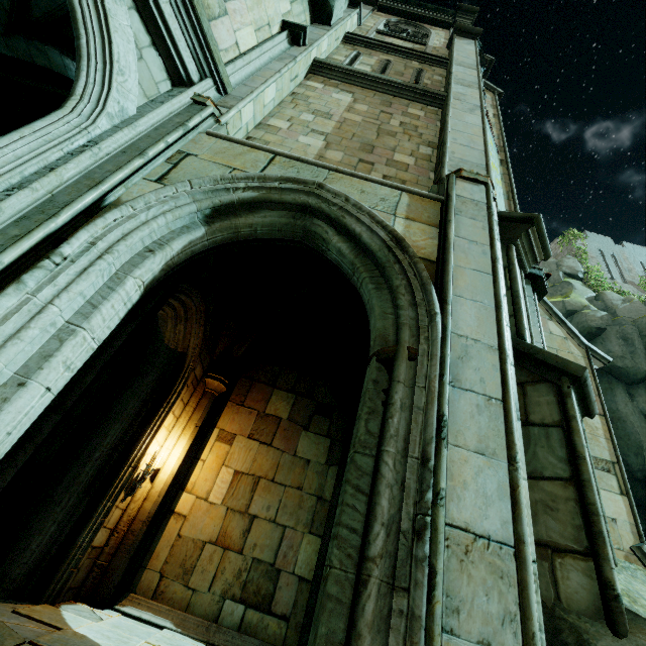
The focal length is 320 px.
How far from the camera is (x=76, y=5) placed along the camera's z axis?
364 centimetres

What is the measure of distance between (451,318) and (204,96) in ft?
15.8

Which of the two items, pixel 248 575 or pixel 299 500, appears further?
pixel 299 500

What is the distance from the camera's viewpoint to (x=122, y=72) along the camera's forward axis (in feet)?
13.0

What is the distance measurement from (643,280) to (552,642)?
104 ft

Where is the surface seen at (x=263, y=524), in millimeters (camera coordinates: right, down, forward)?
(-1285, 4384, 7031)

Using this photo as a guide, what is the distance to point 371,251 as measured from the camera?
11.7 ft

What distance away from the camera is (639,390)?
1631cm

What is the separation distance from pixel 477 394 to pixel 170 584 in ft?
23.5

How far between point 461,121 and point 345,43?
21.9ft

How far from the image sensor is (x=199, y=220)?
3699 mm

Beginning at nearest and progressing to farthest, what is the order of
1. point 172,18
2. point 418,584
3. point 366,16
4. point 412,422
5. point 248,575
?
point 418,584 < point 412,422 < point 172,18 < point 248,575 < point 366,16

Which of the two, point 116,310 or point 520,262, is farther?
point 520,262

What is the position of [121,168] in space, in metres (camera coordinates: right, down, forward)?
(-2.18, -1.68, 3.50)

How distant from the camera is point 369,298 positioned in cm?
349

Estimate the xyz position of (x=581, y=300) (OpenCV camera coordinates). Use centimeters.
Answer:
(1623, -142, 2025)

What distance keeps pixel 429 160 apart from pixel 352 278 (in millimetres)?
3912

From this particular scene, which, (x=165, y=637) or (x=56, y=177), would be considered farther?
(x=165, y=637)

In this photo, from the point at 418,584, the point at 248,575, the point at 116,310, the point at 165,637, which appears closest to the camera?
the point at 418,584

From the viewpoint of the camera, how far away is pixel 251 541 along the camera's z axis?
22.4 ft

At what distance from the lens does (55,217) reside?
2.92 m

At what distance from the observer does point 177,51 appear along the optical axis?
4.59m

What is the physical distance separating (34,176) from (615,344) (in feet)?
76.2
